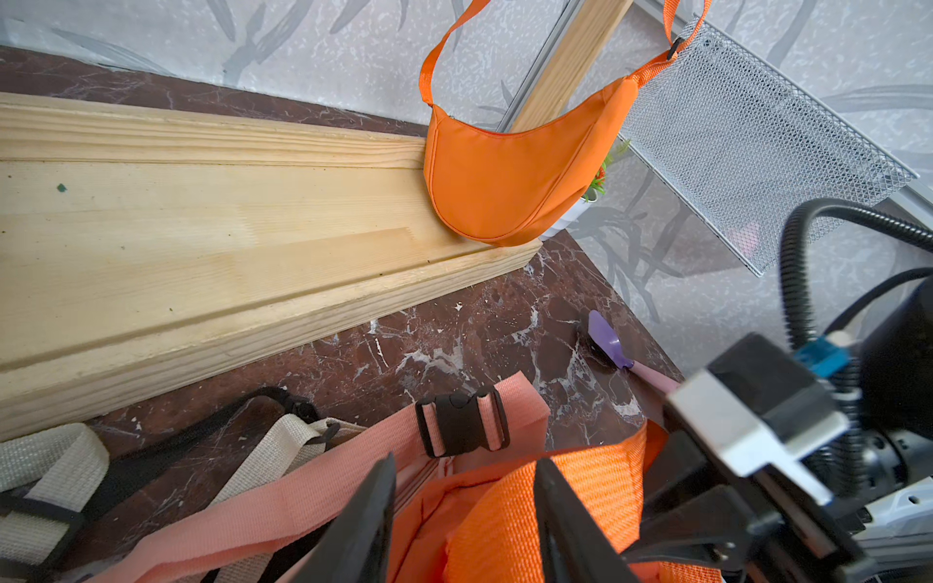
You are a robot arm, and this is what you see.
- How far should the hand move laterally to line up with the orange bag @ 503,180?
- Roughly 5.2 cm to the right for the orange bag @ 503,180.
- Please report the distance between the lens and the orange bag @ 503,180.
- I'd say 43.1 cm.
